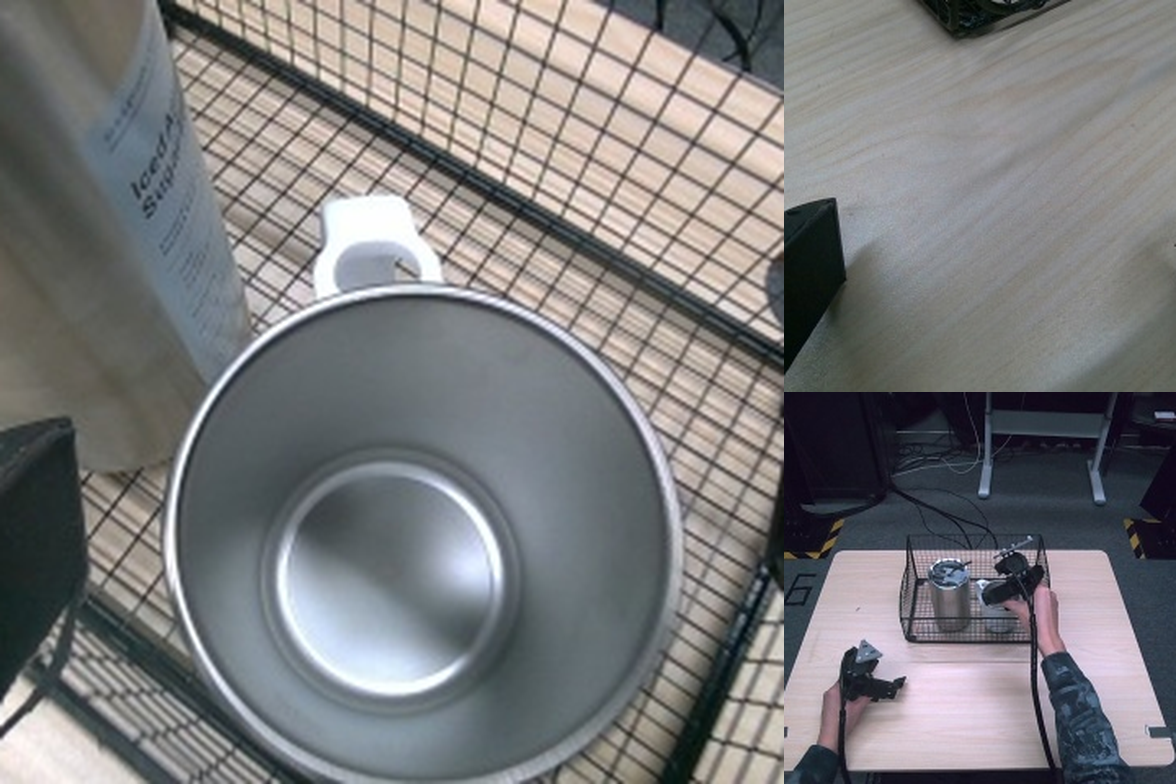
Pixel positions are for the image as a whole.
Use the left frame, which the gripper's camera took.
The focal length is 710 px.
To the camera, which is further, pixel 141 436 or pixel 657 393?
pixel 657 393

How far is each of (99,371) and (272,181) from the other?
0.15m

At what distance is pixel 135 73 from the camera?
107 mm

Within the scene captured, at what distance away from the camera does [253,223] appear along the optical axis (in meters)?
0.26

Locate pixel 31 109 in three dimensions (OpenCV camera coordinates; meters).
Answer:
(-0.048, -0.037, 0.091)

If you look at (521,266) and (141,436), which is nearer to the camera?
(141,436)

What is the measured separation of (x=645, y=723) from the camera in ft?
0.69

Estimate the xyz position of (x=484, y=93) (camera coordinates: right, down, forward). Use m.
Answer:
(0.038, -0.124, 0.296)

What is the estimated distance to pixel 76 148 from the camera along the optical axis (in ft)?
0.33

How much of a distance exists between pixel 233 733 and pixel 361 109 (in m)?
0.23

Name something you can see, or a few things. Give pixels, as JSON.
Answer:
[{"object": "open steel cup", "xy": [422, 540]}, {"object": "black wire basket", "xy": [717, 246]}]

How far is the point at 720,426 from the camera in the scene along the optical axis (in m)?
0.25

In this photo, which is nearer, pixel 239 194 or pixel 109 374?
pixel 109 374

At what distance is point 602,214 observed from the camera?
0.856 ft

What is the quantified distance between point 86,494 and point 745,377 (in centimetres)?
23.0

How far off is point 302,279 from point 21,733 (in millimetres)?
168

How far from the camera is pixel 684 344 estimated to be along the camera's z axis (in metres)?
0.26

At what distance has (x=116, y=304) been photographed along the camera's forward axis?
13.6cm
